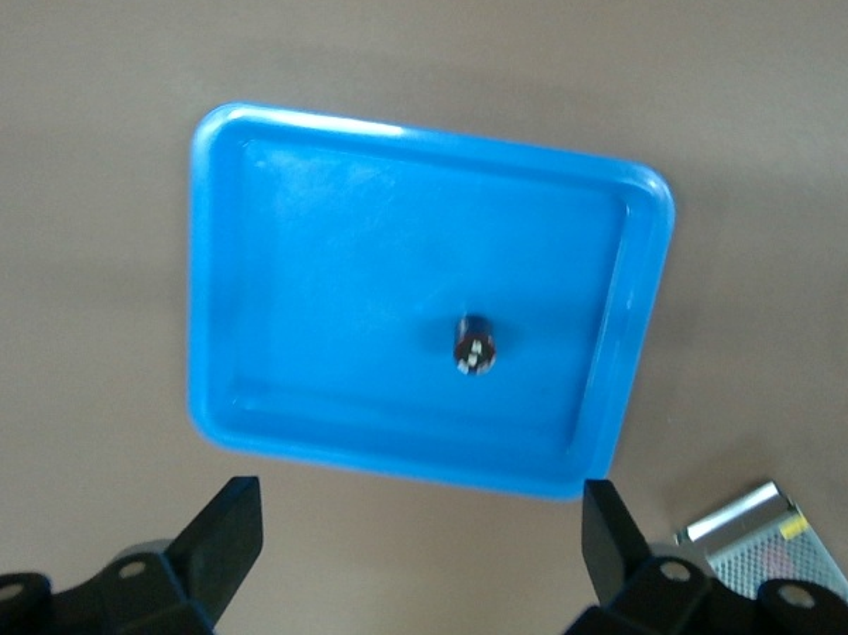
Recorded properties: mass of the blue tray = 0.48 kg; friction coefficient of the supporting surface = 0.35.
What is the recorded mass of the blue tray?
0.48 kg

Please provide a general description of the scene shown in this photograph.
A blue rectangular tray rests on a plain greyish-brown surface, with a small, dark cylindrical object inside it. Two black gripper fingers extend into view from the bottom edge. A metallic, box-shaped device with a perforated face and a yellow label is partly visible in the lower right corner.

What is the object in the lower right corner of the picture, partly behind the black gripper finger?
It is a silver metal box with a perforated face and a small yellow label.

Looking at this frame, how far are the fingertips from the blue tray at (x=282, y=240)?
293 millimetres.

